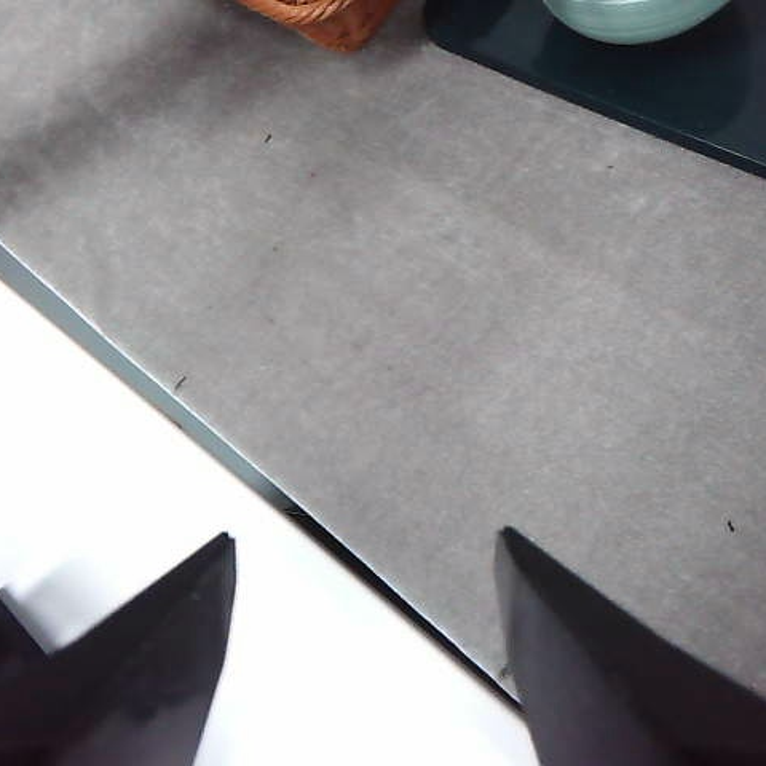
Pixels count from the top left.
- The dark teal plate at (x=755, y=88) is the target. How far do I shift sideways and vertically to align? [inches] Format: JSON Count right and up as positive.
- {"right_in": 7.4, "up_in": 3.1}
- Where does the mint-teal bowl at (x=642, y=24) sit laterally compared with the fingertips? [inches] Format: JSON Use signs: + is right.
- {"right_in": 5.0}
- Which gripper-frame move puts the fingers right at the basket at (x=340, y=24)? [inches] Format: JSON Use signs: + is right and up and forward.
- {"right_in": -0.5, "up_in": 4.4, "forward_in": 13.3}
